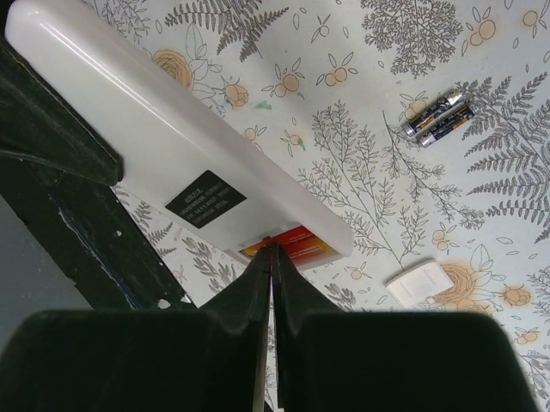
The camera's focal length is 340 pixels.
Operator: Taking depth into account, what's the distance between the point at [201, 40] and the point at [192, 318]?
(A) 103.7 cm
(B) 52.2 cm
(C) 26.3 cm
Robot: C
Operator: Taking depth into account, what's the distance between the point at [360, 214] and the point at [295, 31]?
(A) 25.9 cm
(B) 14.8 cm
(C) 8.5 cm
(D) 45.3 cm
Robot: B
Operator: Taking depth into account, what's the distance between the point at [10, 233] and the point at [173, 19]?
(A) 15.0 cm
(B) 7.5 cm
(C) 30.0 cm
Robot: C
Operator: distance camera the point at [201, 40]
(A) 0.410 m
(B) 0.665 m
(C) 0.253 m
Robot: C
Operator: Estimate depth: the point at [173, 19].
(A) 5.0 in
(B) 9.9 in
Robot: B
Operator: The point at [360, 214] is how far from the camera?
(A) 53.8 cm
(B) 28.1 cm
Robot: B
